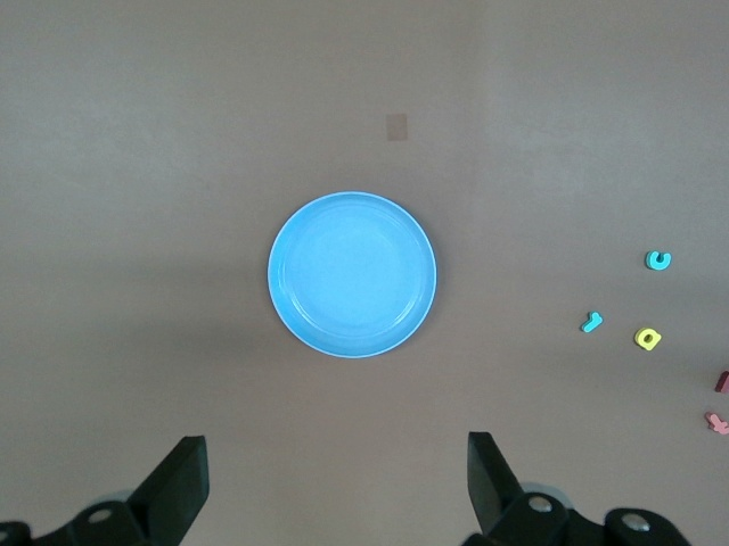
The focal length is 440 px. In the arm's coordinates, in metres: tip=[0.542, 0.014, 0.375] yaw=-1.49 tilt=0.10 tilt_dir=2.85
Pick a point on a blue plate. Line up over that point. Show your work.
Blue plate: at (353, 261)
Spot straight below the gripper: (370, 274)
Gap right in the image: about -0.020 m
Gap up in the image: about 0.017 m
Image right, in the arm's axes = (cos(yaw), sin(yaw)) = (cos(-1.49), sin(-1.49)) = (0.081, -0.997)
Image up, in the arm's axes = (-sin(yaw), cos(yaw)) = (0.997, 0.081)
Move = gap right * image right + gap up * image up = -0.020 * (0.081, -0.997) + 0.017 * (0.997, 0.081) = (0.015, 0.021) m
Goal = tip + move = (0.542, 0.014) + (0.015, 0.021) = (0.557, 0.035) m
Length of the move = sqrt(0.015^2 + 0.021^2) = 0.026 m
Already lined up (within 0.02 m)? 0.026 >= 0.02, so no
